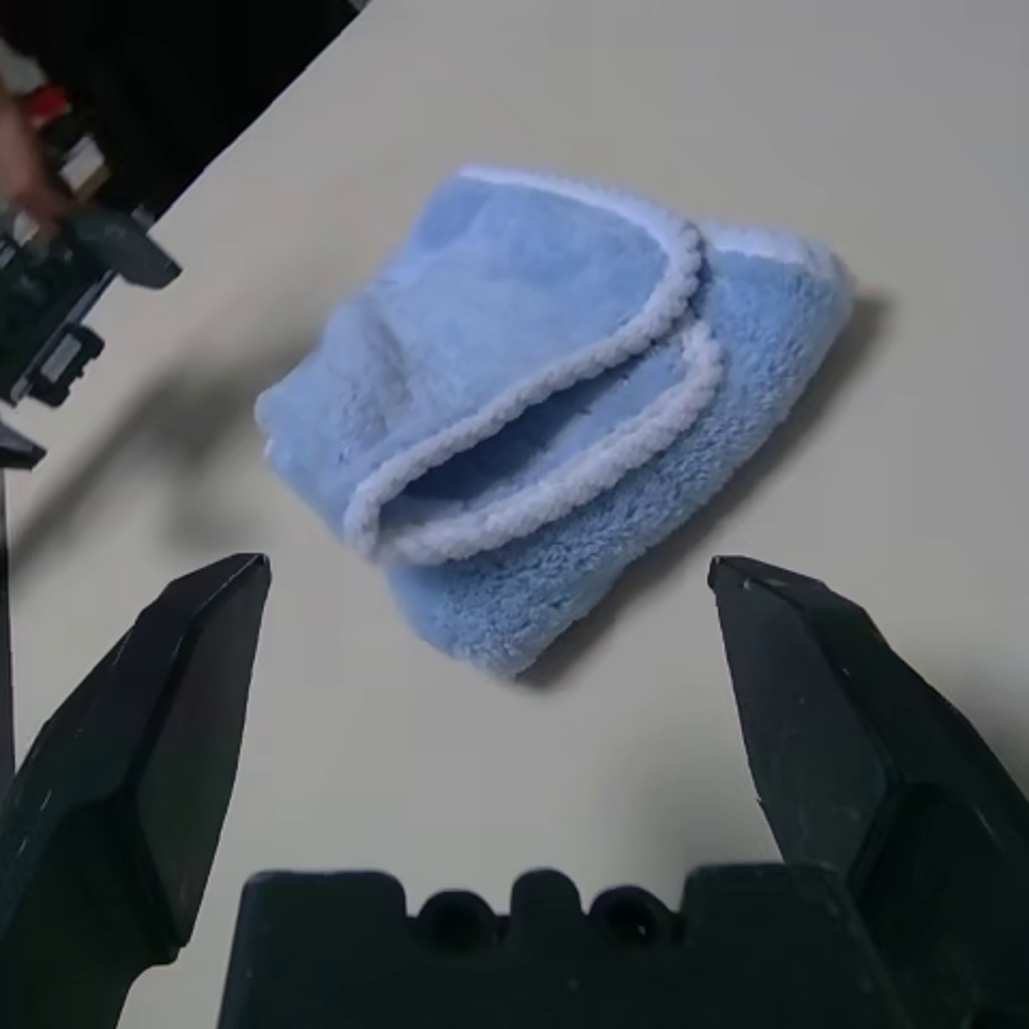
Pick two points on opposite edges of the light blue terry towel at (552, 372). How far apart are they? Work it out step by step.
Real span ≈ 12.1 cm
Endpoints: (386, 568), (683, 218)
Apparent span = sqrt((683 - 386)^2 + (568 - 218)^2) = 459 px
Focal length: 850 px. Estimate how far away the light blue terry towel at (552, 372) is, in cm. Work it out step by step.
Depth = focal length * real span / apparent span = 850 * 12.1 / 459 = 22.4 cm
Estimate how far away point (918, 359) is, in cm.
20.4
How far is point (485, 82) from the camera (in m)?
0.469
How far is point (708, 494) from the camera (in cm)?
20.3
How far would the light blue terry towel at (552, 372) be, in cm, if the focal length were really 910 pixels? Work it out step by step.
Depth = focal length * real span / apparent span = 910 * 12.1 / 459 = 24.0 cm
